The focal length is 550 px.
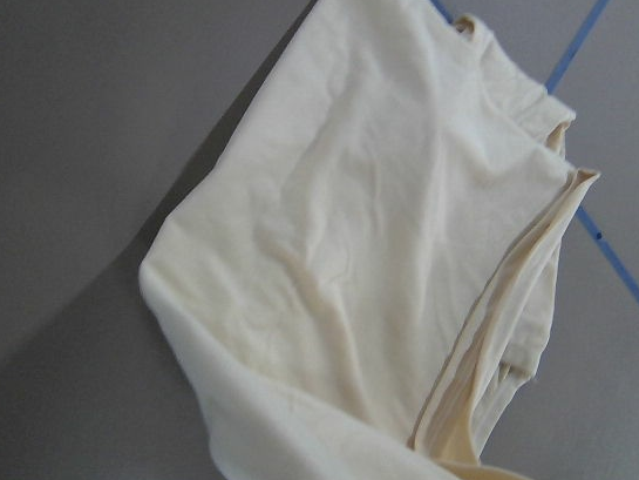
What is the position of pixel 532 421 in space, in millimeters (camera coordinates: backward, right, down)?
(-439, 171, 146)

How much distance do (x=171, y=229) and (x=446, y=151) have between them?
19.4 centimetres

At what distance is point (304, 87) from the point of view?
32.2cm

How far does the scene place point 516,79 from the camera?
0.404 metres

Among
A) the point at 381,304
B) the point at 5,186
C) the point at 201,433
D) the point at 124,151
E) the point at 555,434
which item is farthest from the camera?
the point at 555,434

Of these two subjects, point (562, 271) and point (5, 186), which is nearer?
point (5, 186)

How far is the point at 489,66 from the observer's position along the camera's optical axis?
38.9cm

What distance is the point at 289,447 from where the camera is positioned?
17.5 centimetres

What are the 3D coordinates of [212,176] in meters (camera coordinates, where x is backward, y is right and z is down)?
(-0.295, -0.058, -0.034)

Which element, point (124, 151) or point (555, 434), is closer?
point (124, 151)

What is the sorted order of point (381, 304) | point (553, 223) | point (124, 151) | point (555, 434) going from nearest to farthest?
point (124, 151) < point (381, 304) < point (553, 223) < point (555, 434)

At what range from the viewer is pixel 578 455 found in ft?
1.540

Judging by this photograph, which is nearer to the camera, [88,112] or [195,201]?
[88,112]

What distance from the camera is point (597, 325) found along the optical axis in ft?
1.548

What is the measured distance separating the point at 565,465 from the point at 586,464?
0.028m

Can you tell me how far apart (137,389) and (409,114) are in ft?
0.764

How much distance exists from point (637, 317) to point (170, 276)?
0.429 m

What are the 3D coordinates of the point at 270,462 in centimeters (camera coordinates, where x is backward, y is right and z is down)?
(-17.6, -1.6, 7.3)

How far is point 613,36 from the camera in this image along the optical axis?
46.2 cm

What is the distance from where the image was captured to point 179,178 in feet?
0.952

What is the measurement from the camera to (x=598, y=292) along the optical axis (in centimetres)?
47.0

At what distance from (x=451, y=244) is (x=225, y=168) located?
0.562 ft

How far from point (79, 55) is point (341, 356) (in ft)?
0.719
